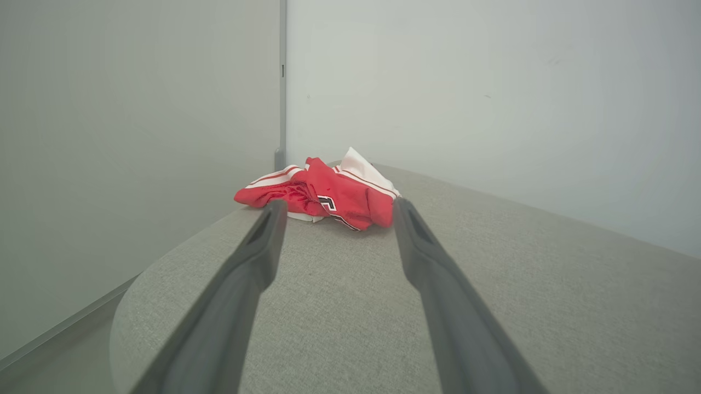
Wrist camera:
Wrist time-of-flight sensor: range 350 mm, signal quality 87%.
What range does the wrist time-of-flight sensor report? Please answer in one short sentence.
The wrist time-of-flight sensor reports a range of 350 mm.
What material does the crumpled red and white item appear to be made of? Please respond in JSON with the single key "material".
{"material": "fabric"}
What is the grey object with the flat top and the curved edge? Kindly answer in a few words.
A grey table
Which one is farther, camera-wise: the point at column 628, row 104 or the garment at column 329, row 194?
Comparing the garment at column 329, row 194 and the point at column 628, row 104, the more distant object is the point at column 628, row 104.
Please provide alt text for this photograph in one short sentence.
A crumpled red and white garment lies on a grey tabletop before pale walls, with two gripper fingers in the foreground.
